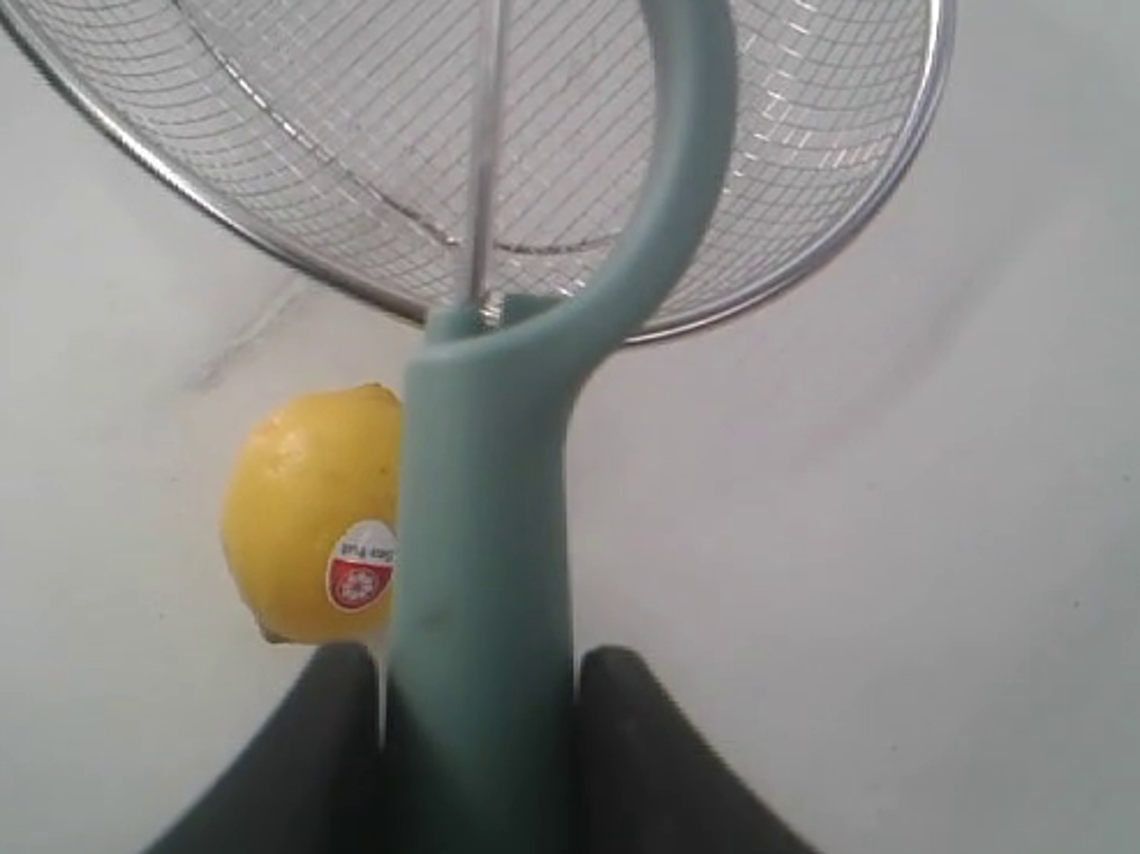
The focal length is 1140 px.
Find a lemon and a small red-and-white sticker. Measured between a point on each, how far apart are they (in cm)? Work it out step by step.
Lemon: at (313, 489), depth ≈ 27.7 cm
Small red-and-white sticker: at (364, 558), depth ≈ 27.7 cm
Gap in the image plane ≈ 2.1 cm
Depth gap = 27.7 - 27.7 = 0.0 cm
Total distance = √(gap in the image plane² + depth gap²) = √(2.1² + 0.0²) = 2.1 cm
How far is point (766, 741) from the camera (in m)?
0.31
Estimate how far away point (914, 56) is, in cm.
28.6
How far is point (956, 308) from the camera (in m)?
0.34
